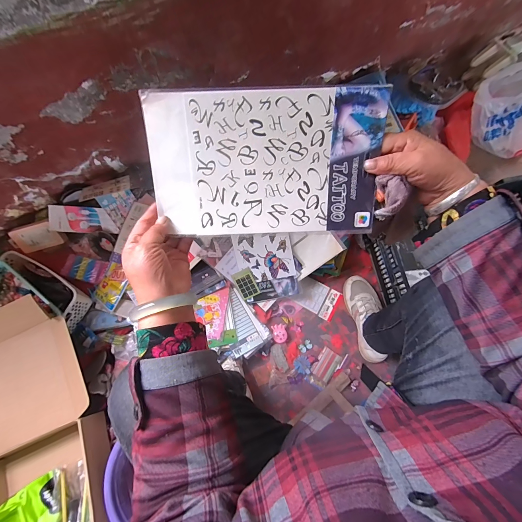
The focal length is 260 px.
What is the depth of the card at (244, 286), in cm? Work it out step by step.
Opposite edges: (239, 271), (253, 298)
Actual size: about 9.0 cm
Apparent size = sqrt((253 - 239)^2 + (298 - 271)^2) = 30 px
Depth = focal length * actual size / apparent size = 260 * 9.0 / 30 = 78.0 cm
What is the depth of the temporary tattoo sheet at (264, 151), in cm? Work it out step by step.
Opposite edges: (148, 158), (379, 154)
Actual size: about 27.6 cm
Apparent size = sqrt((379 - 148)^2 + (158 - 154)^2) = 231 px
Depth = focal length * actual size / apparent size = 260 * 27.6 / 231 = 31.1 cm
